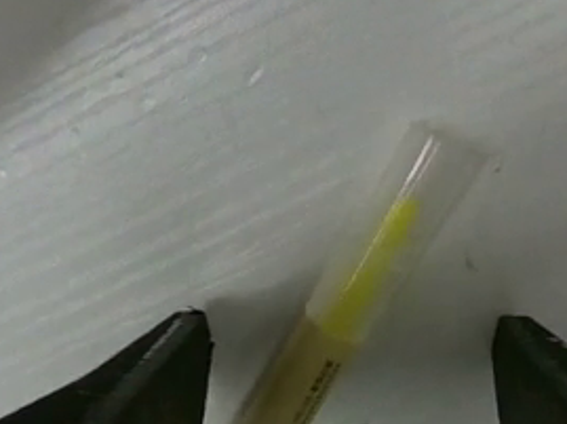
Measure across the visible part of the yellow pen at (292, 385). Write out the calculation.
Actual size ≈ 1.2 cm
Edges: (266, 369), (319, 403)
Apparent size = √((319 − 266)² + (403 − 369)²) = 63 px
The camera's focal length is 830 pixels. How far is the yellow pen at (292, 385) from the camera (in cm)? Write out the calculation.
Distance = focal length × actual size / apparent size = 830 × 1.2 / 63 = 15.8 cm
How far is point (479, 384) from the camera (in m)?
0.15
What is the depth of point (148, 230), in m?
0.15
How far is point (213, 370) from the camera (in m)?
0.15
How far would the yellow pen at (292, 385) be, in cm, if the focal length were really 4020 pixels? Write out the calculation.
Distance = focal length × actual size / apparent size = 4020 × 1.2 / 63 = 76.6 cm
